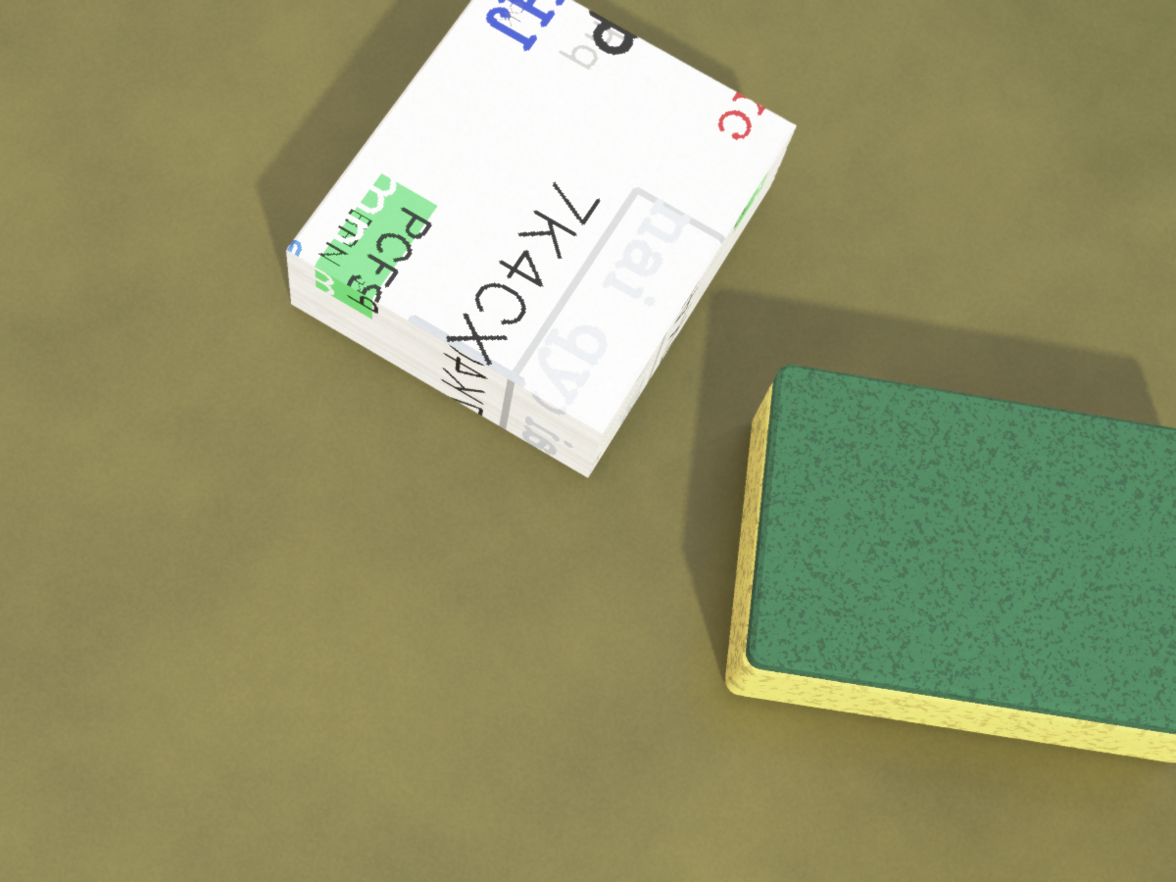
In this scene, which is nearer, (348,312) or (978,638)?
(978,638)

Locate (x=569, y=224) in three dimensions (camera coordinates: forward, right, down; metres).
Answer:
(0.375, -0.004, -0.044)

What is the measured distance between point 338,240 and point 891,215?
12.9 cm

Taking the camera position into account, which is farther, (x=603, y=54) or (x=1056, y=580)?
(x=603, y=54)

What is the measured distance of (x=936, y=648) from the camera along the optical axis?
350mm

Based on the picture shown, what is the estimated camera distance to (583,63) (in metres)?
0.39

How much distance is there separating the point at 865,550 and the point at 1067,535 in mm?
41

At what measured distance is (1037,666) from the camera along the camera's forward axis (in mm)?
351

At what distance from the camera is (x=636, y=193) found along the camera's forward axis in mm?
379

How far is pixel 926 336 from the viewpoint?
406 millimetres

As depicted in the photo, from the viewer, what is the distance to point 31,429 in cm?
37.5

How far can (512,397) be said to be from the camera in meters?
0.37

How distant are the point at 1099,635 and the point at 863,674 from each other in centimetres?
4.8

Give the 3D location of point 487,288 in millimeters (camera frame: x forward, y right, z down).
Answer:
(368, -20, -31)

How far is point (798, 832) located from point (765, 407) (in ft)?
0.28

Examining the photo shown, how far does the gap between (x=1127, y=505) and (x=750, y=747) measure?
0.09 meters

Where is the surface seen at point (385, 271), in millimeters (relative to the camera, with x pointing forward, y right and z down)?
(367, -41, -34)

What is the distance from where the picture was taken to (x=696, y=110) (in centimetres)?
38.8

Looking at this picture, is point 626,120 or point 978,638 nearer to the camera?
point 978,638

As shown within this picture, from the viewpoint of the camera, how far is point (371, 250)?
36.8cm

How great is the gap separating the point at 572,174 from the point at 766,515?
83 millimetres
